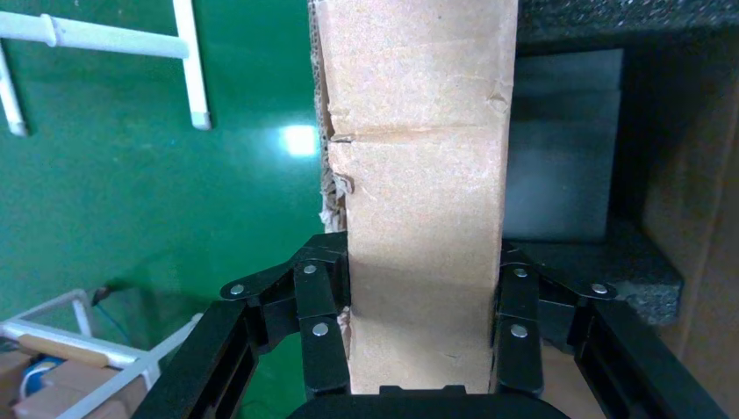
If I'm looking through this camera, how far away is the small box at x=419, y=158? -> Depth: 12 centimeters.
If I'm looking through this camera, how far away is the spot at pixel x=40, y=139? -> Depth: 184 centimeters.
If I'm looking through this camera, how far away is the spot at pixel x=140, y=113? -> Depth: 158 centimeters.
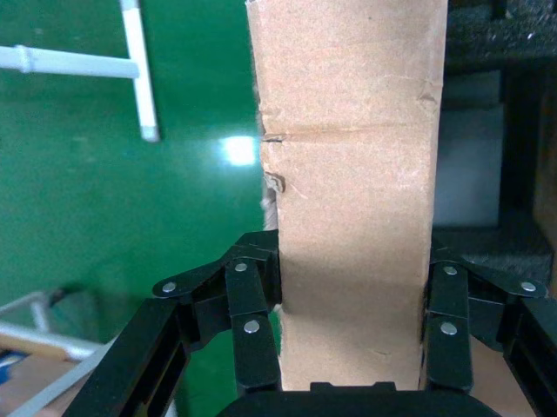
If I'm looking through this camera, how far away is the small cardboard box at x=351, y=165? -> Depth: 11 centimeters.
If I'm looking through this camera, how far away is the spot at pixel x=3, y=345? -> Depth: 165 centimeters.
If I'm looking through this camera, how far away is the spot at pixel x=316, y=78? -> Depth: 11 centimeters.
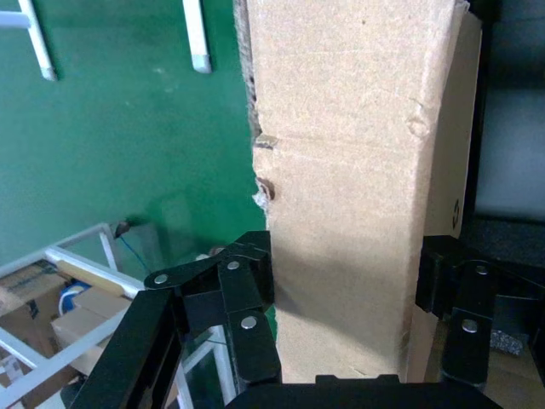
If I'm looking through this camera, how far away is the spot at pixel x=103, y=118? -> Depth: 198 centimeters.
If I'm looking through this camera, how far away is the spot at pixel x=48, y=114? -> Depth: 228 centimeters.
If I'm looking through this camera, how far away is the spot at pixel x=57, y=229? -> Depth: 303 centimeters.
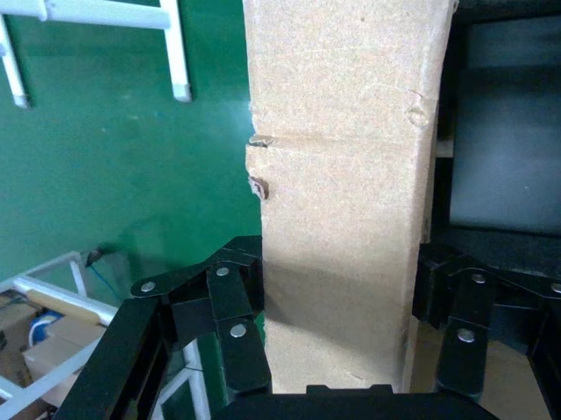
If I'm looking through this camera, how far away is the spot at pixel x=179, y=175? -> Depth: 171 centimeters.
If I'm looking through this camera, how far away is the spot at pixel x=204, y=153? -> Depth: 158 centimeters.
If I'm looking through this camera, how far away is the spot at pixel x=167, y=207? -> Depth: 184 centimeters.
